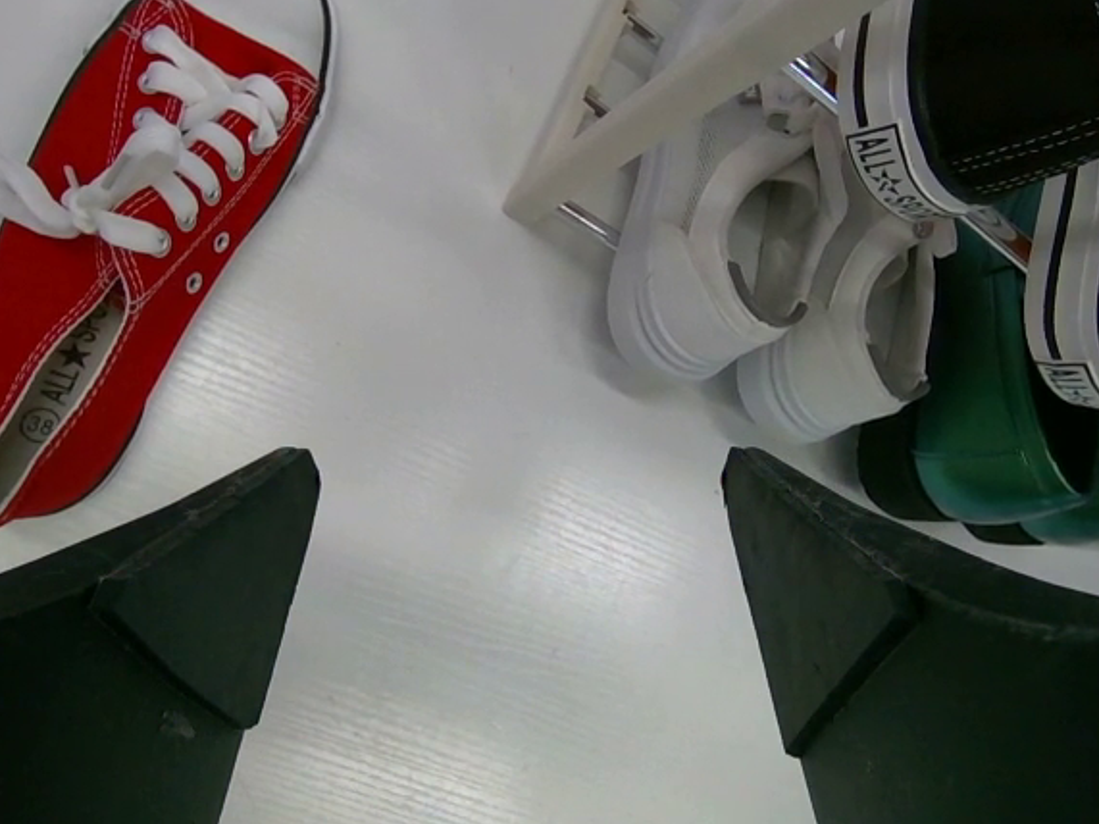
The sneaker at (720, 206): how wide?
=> About 90 millimetres
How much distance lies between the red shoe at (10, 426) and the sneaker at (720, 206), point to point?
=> About 274 millimetres
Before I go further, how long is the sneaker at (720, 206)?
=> About 128 millimetres
